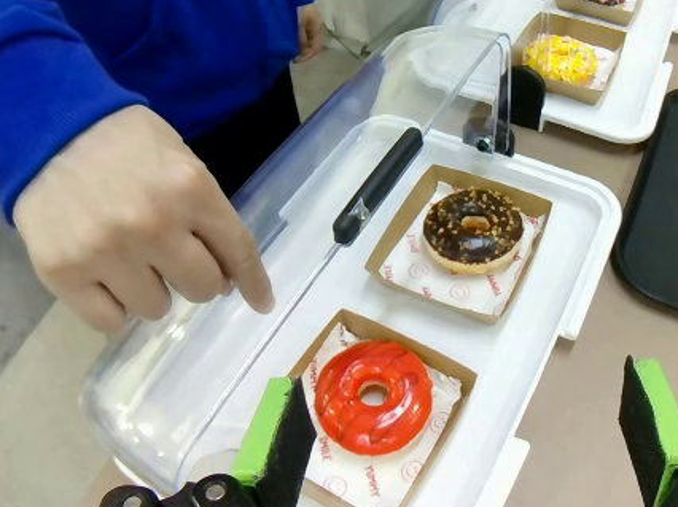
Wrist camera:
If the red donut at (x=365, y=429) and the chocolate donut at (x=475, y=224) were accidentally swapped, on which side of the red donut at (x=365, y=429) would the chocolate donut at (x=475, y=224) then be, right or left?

Left

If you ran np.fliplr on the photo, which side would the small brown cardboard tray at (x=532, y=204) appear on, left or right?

Left

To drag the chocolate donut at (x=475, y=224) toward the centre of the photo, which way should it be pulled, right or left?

Left

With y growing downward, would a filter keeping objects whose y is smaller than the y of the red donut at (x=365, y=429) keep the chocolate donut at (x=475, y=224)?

Yes

